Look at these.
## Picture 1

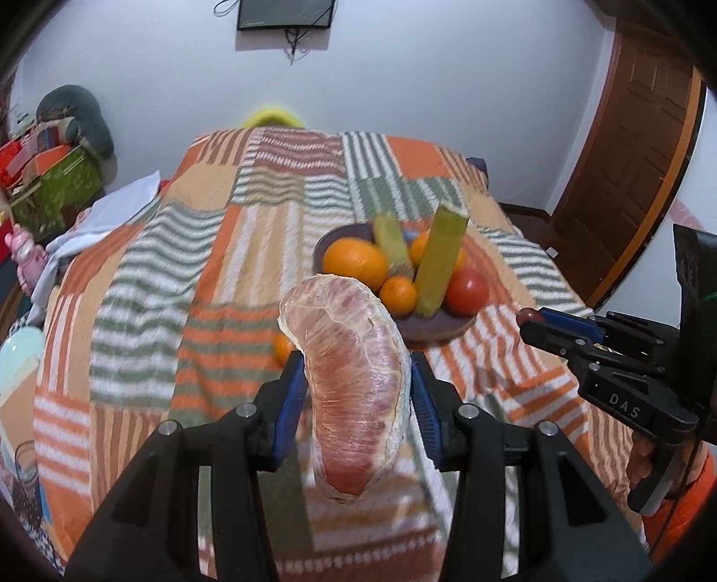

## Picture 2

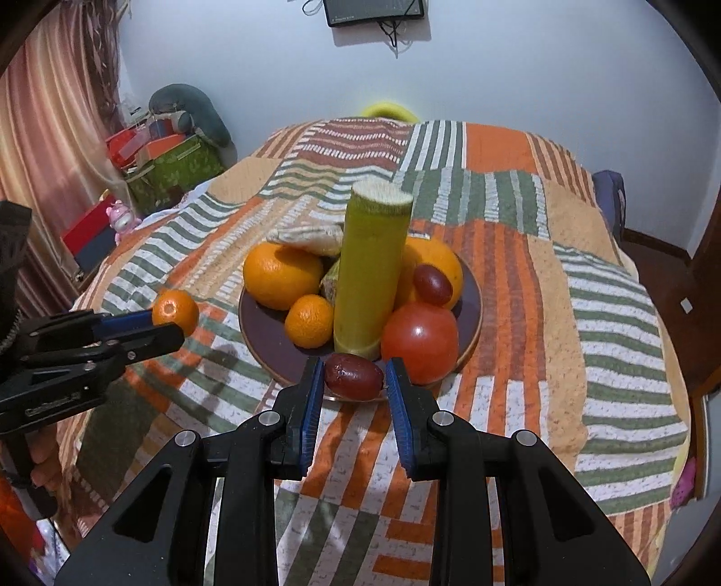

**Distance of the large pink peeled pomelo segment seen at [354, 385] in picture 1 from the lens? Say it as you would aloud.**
ten centimetres

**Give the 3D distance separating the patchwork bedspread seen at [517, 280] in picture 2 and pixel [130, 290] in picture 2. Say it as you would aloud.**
forty-four centimetres

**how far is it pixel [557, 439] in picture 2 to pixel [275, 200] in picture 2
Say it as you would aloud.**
forty-one centimetres

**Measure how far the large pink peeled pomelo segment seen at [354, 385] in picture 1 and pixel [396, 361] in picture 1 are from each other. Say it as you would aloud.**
two centimetres

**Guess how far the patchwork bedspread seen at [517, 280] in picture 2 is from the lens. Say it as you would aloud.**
twenty-two centimetres

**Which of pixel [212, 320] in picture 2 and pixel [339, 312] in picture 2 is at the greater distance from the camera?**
pixel [212, 320] in picture 2

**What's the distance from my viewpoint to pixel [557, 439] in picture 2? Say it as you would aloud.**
twelve centimetres

